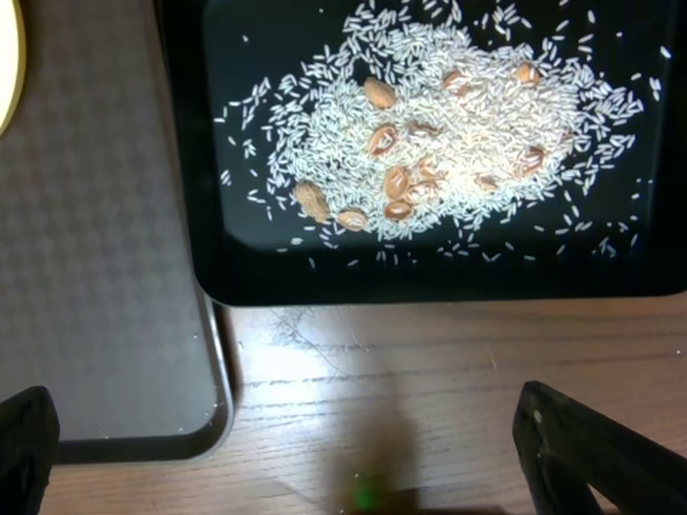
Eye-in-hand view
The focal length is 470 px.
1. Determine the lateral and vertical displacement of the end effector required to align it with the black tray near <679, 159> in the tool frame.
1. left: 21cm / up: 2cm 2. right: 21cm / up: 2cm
2. right: 21cm / up: 2cm
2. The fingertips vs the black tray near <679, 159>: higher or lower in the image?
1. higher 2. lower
2. lower
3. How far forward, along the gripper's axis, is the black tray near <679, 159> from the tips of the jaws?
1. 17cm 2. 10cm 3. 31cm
1. 17cm
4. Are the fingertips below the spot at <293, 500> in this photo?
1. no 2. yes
1. no
